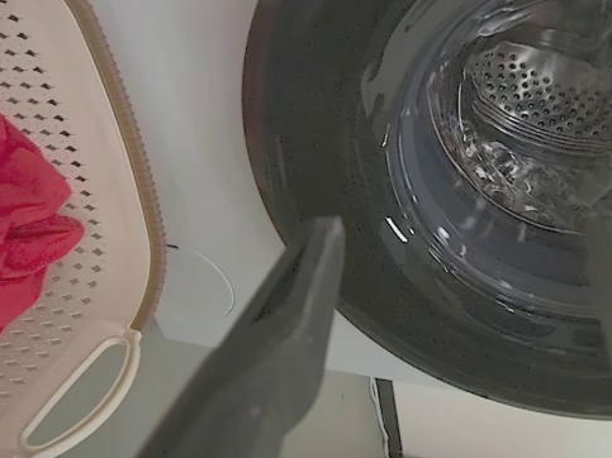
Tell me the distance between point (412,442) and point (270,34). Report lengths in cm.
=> 170.0 cm
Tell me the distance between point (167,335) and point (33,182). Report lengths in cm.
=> 31.4 cm
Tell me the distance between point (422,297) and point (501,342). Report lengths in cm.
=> 8.9 cm
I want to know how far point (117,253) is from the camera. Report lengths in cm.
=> 55.6 cm
